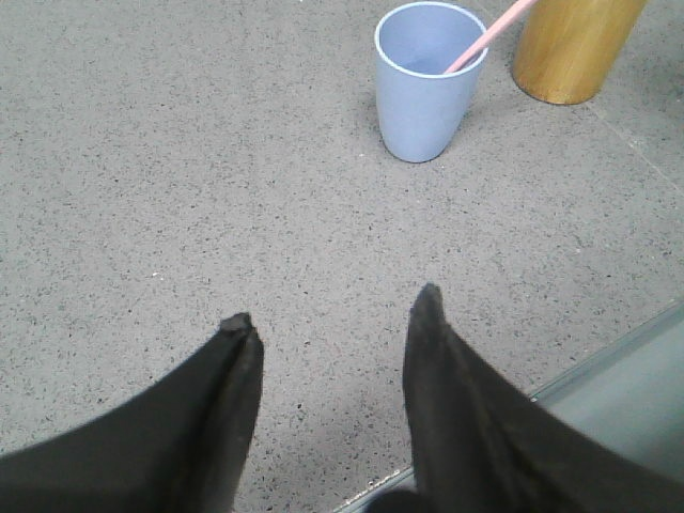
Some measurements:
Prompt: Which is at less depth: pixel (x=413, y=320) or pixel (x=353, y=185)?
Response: Pixel (x=413, y=320)

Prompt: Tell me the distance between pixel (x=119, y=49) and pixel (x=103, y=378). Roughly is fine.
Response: 332 mm

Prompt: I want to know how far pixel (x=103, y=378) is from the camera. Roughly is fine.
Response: 349 mm

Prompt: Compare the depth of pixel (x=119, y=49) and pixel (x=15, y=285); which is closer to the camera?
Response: Pixel (x=15, y=285)

